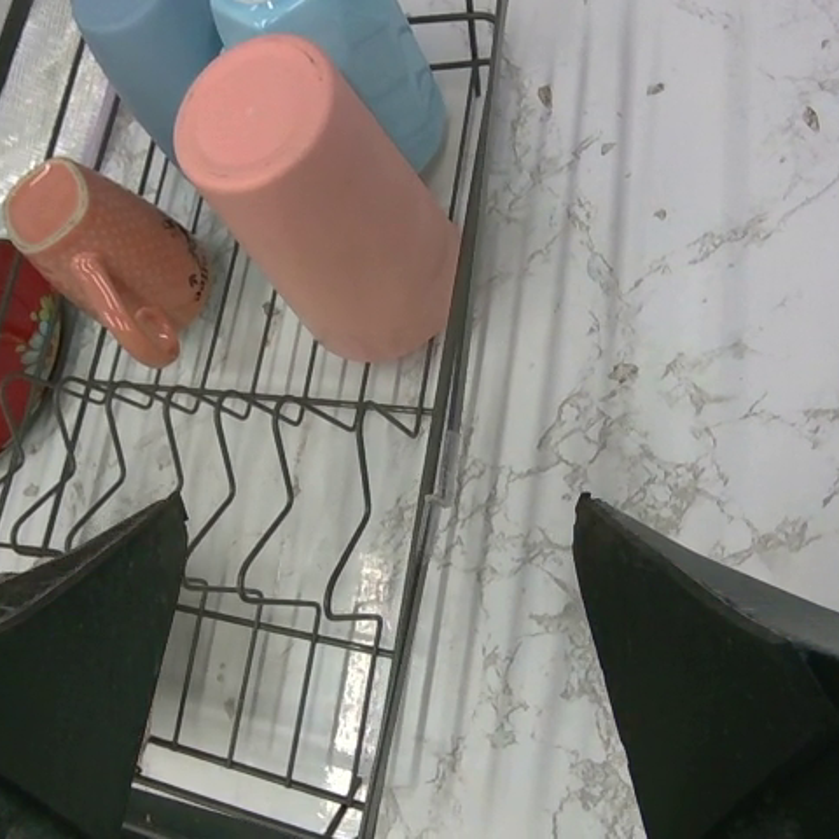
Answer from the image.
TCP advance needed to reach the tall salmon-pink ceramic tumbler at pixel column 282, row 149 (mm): 122
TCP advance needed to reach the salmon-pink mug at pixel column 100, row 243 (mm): 177
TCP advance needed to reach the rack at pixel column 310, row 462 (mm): 132
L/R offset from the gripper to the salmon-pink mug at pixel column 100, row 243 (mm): 124 left
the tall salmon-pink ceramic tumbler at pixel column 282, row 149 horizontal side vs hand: left
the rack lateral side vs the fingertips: left
